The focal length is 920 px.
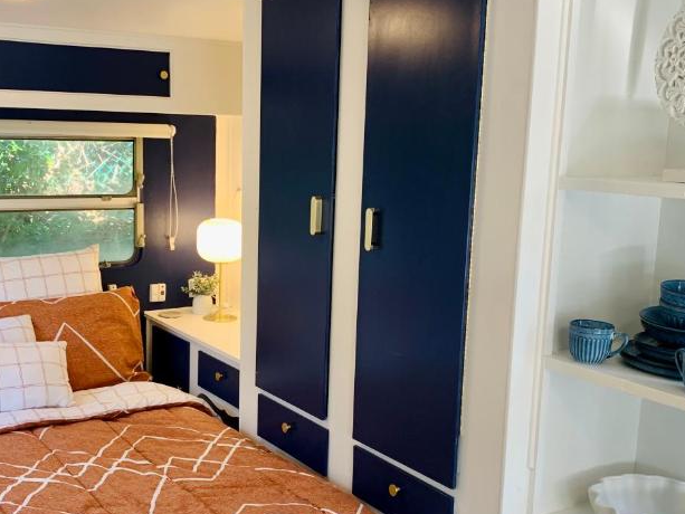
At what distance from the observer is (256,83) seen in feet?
9.30

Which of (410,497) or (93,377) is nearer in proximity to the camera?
(410,497)

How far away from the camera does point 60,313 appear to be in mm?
3484

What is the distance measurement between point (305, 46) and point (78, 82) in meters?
1.31

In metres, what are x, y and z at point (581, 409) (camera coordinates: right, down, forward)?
(0.56, 0.36, 2.17)

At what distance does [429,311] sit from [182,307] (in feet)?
7.20

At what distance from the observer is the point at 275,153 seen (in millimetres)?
2754

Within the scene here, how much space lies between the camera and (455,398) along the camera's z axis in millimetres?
2174

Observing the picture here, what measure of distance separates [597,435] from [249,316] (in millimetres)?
1201

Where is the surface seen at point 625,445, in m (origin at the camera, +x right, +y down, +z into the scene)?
(0.69, 0.46, 2.27)

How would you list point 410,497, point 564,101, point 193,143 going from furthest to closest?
point 193,143 → point 410,497 → point 564,101

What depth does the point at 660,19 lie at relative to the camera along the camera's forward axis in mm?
2118

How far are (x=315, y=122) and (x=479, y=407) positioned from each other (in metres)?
0.93

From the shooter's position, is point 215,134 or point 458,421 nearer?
point 458,421

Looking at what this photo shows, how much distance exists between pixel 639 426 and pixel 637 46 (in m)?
0.91

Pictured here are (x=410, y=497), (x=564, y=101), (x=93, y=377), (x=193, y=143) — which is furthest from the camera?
(x=193, y=143)

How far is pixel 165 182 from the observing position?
4.10 m

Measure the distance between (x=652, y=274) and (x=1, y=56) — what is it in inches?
95.8

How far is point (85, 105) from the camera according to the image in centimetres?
357

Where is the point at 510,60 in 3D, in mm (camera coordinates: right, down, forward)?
(358, -419, 2010)

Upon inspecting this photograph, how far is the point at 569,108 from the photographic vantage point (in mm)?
2010

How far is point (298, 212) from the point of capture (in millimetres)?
2663
